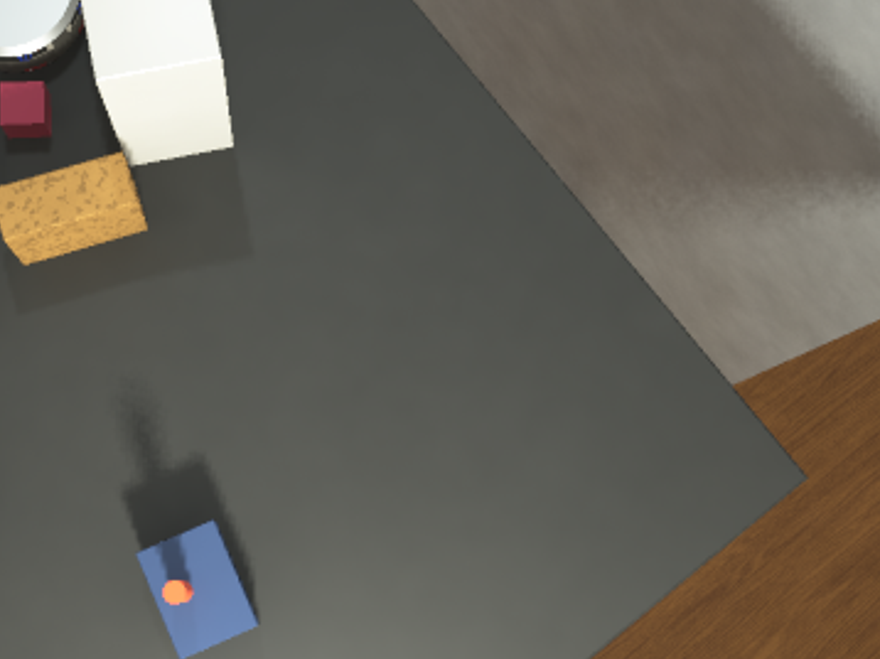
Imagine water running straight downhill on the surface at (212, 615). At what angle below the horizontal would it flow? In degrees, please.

0

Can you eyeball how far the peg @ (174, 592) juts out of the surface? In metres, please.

0.054

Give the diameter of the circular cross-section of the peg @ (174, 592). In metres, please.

0.012

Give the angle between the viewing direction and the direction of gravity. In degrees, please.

12

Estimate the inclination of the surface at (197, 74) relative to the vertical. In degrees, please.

0

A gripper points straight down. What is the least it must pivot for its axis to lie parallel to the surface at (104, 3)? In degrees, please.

90

